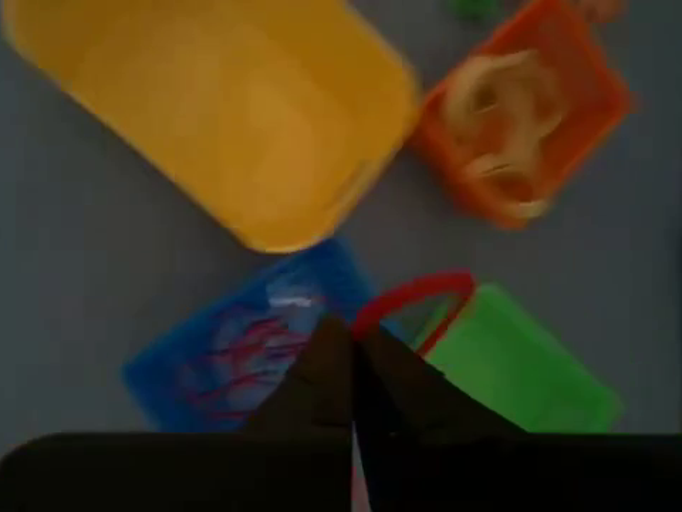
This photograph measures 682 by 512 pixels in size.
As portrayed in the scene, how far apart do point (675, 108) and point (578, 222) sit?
0.525 feet

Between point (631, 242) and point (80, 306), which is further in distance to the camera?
point (631, 242)

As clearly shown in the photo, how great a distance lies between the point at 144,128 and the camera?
1.028ft

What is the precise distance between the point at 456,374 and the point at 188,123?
0.933 ft

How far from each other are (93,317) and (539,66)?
38.6 cm

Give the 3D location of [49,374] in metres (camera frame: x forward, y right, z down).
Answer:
(0.296, -0.197, 0.080)

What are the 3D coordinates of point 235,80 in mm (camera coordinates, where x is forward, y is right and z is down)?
(333, -78, -129)

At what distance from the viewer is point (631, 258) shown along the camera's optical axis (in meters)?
0.439

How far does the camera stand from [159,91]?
0.317m

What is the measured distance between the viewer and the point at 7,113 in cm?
29.2

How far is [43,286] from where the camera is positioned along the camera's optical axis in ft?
0.972

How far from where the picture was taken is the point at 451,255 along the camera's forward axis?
0.385 m

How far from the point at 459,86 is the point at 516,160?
81mm

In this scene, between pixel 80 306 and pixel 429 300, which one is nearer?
pixel 80 306

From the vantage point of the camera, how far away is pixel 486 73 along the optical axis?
1.098ft

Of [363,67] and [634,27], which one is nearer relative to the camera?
[363,67]

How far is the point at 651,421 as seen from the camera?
0.442m

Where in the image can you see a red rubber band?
(415, 297)
